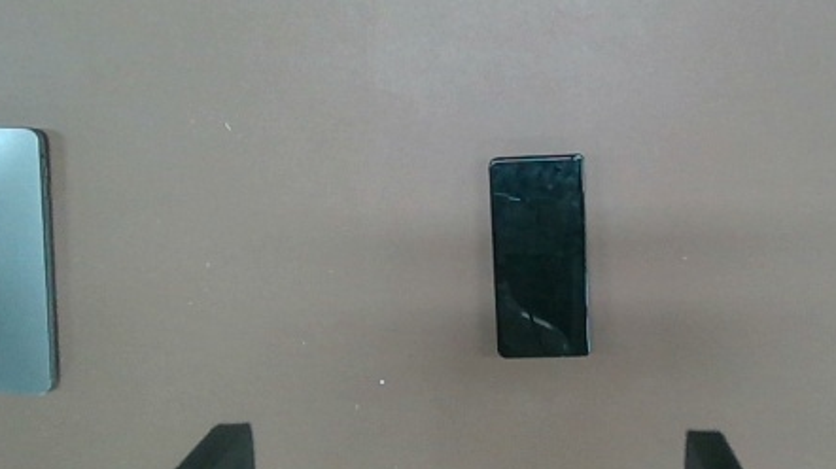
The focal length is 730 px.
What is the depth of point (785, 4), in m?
0.551
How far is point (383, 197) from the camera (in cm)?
56.9
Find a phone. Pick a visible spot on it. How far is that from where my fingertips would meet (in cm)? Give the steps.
Where the fingertips would meet: at (476, 447), depth ≈ 16.4 cm
Phone: at (541, 256), depth ≈ 56.1 cm
Ahead = object depth − fingertip depth = 56.1 − 16.4 = 39.7 cm
Right of the fingertips ≈ 2.4 cm
Down from the fingertips ≈ -0.2 cm
Straight-line distance = √(ahead² + right² + down²) = √(39.7² + 2.4² + (-0.2)²) = 39.8 cm
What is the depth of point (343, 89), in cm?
56.1
